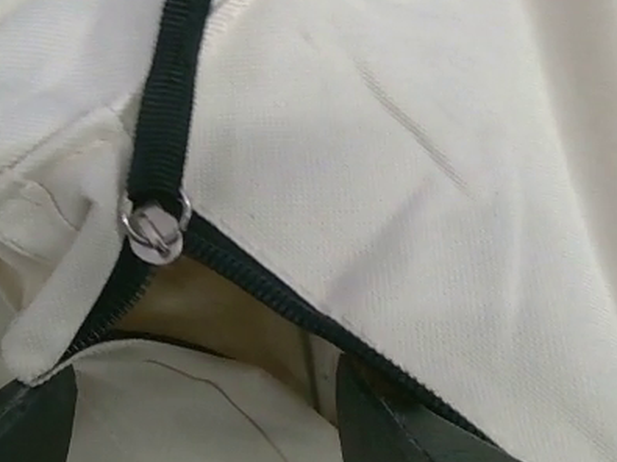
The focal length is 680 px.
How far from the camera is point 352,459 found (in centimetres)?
12.6

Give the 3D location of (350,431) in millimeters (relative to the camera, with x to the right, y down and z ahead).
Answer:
(8, 38, 126)

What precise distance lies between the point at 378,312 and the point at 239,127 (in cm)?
4.4

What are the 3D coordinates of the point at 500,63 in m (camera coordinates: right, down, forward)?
(0.044, -0.038, 0.165)

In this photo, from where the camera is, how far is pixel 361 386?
0.12 metres

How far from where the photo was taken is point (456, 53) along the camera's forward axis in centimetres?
15.8

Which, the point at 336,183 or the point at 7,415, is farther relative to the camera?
the point at 336,183

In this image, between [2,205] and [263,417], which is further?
[263,417]

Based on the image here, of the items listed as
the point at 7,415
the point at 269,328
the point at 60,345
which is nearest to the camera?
the point at 7,415

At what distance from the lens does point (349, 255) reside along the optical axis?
0.13 meters

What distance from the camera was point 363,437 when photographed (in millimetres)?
115

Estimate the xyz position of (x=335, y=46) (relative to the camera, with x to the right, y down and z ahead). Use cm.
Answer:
(0.5, -3.7, 14.2)

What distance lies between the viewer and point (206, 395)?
182mm

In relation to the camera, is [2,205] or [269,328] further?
[269,328]

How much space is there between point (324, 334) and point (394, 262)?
2.2 centimetres

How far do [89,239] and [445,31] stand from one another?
9.2cm

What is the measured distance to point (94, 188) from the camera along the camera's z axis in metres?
0.12

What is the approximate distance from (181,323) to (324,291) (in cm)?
6.2

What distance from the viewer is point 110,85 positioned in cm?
12.6

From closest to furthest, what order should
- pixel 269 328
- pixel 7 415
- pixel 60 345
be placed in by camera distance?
pixel 7 415 < pixel 60 345 < pixel 269 328

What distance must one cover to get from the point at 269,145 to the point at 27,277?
54 millimetres

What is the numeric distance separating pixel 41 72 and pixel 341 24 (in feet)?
0.20

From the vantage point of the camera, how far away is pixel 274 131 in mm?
133
